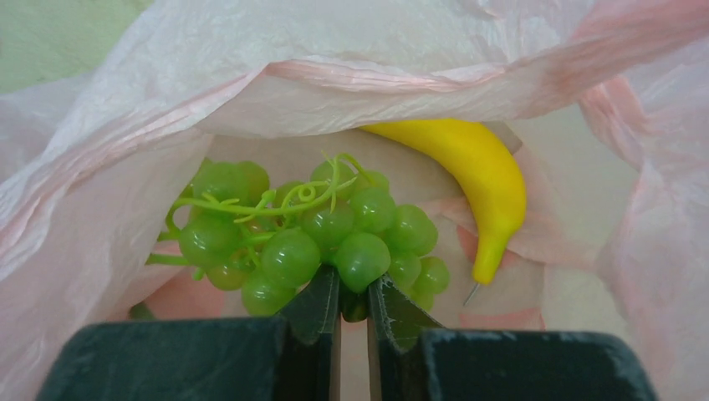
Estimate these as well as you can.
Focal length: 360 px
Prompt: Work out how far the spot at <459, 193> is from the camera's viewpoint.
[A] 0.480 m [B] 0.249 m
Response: B

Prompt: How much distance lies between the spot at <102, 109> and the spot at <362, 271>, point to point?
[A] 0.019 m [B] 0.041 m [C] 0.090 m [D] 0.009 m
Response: C

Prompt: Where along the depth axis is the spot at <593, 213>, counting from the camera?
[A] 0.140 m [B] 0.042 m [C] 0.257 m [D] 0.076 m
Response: C

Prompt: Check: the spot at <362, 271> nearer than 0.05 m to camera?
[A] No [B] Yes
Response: A

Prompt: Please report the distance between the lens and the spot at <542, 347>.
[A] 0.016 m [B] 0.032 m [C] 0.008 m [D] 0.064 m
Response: B

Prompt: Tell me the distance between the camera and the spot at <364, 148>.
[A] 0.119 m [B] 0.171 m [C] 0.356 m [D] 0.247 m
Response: D

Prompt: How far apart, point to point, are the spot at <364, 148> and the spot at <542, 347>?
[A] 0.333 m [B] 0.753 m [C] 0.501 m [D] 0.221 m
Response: D

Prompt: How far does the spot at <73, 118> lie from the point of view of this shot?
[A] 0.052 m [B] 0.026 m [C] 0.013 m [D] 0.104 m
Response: D

